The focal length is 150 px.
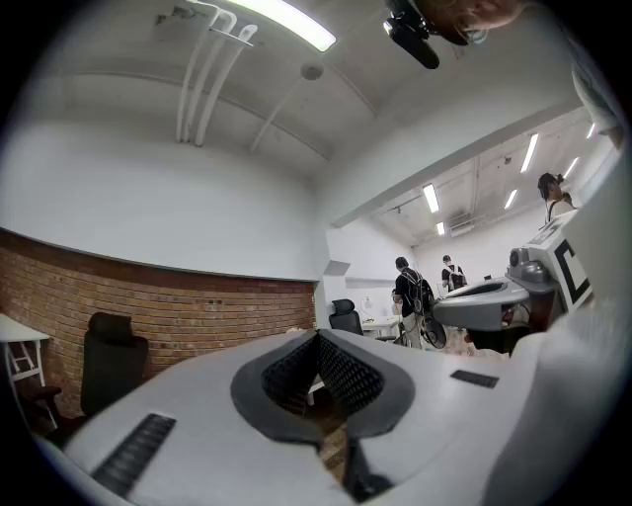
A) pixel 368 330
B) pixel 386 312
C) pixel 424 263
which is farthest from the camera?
pixel 424 263

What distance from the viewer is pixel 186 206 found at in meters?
1.028

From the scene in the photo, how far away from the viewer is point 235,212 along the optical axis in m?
1.352

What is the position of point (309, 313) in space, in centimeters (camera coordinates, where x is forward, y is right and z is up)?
(170.5, -9.5, -72.5)

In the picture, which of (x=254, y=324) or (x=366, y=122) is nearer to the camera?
(x=254, y=324)

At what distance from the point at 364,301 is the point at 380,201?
159.7 cm

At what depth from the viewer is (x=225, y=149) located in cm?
146.1

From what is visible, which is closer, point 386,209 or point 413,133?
point 413,133

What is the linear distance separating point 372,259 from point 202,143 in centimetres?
333.5

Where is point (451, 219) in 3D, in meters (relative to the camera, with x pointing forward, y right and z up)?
(4.130, 4.720, 1.175)

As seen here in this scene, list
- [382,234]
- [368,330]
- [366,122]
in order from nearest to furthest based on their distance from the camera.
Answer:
[366,122]
[368,330]
[382,234]

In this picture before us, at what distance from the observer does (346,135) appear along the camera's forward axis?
1.876 m

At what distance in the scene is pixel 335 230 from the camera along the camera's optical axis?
2.001 metres

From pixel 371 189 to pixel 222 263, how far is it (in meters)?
1.694

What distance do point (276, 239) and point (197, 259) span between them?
0.801 m

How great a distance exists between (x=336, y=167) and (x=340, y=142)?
462mm

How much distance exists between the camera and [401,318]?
1.995 meters

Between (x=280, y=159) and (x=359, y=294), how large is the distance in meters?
2.496

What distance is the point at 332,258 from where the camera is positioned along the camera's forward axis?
69.00 inches

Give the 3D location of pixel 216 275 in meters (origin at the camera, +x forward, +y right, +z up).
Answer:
(1.183, -0.904, -0.198)

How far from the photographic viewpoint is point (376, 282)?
9.609 feet

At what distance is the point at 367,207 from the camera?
171.1cm

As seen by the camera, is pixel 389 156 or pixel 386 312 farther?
pixel 386 312
